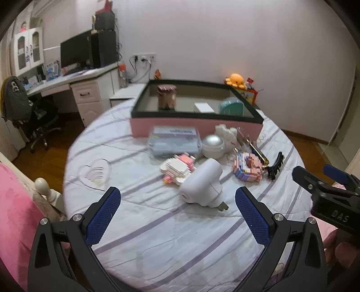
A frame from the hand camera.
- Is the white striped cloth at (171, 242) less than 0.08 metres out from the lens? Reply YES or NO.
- NO
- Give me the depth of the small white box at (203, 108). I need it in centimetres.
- The small white box at (203, 108) sits about 33.6 centimetres away.
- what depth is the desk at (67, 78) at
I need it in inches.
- Looks like 33.6 inches.
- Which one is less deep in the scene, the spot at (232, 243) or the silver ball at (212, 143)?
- Should be the spot at (232, 243).
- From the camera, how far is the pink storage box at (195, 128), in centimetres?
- 26.1 centimetres, roughly.
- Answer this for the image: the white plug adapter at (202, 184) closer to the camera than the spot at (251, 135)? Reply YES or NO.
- YES
